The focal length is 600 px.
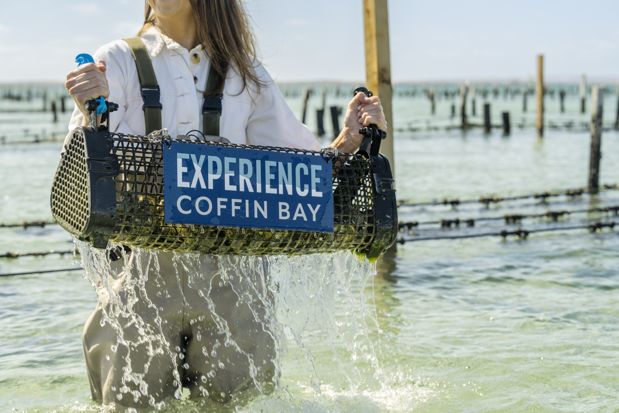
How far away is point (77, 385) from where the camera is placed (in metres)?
3.79

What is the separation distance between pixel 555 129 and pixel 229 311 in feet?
95.2

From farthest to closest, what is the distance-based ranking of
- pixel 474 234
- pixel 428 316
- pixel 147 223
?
pixel 474 234, pixel 428 316, pixel 147 223

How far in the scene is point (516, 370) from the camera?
380 cm

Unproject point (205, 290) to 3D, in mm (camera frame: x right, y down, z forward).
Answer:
(-406, 325, 2348)

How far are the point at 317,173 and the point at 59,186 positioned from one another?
3.01ft

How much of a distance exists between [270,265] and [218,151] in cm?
70

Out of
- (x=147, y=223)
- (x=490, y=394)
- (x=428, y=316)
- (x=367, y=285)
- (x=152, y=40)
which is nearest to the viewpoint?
(x=147, y=223)

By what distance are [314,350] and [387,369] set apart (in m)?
0.64

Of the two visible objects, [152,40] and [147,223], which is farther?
[152,40]

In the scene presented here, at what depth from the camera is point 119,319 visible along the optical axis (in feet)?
7.56

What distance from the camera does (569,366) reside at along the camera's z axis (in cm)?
385

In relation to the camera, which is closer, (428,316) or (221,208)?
(221,208)

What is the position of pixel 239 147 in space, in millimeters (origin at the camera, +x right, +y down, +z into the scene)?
(-240, -201, 2064)

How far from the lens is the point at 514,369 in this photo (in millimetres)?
3816

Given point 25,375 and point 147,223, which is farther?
point 25,375

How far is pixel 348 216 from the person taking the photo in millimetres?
2248

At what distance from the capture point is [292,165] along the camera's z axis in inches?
84.6

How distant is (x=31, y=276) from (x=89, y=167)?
16.7ft

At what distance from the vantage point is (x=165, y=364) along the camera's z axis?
92.4 inches

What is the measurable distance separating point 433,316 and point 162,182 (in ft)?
11.3

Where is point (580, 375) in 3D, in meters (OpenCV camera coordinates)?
(1.67, 1.04, 3.71)

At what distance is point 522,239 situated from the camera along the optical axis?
25.6 ft
